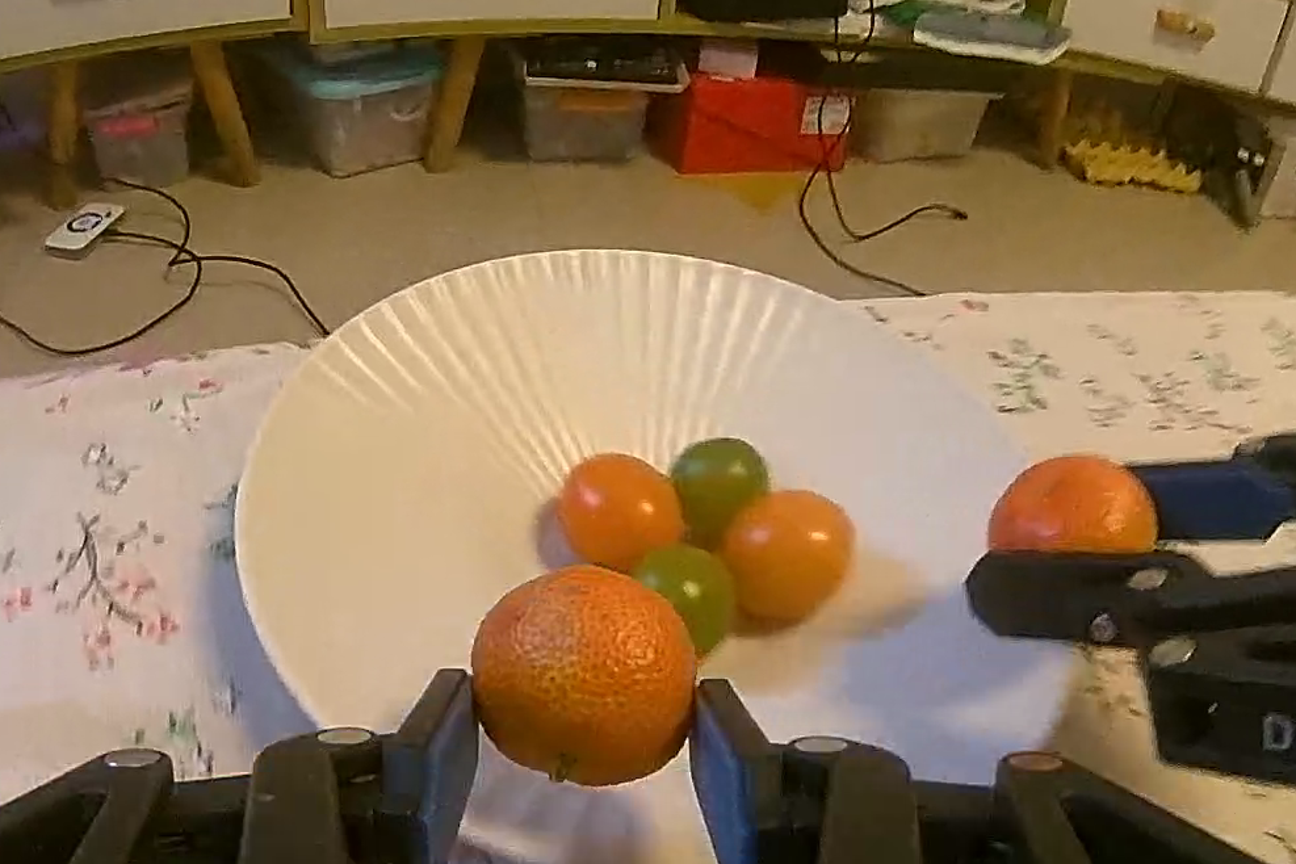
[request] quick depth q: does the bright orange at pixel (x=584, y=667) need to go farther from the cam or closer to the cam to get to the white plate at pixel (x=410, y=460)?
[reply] farther
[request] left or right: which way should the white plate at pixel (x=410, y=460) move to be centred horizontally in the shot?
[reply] right
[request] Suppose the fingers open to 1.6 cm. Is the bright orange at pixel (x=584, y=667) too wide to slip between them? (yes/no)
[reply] yes
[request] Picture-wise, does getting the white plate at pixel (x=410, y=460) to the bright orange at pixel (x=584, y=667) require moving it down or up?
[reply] down
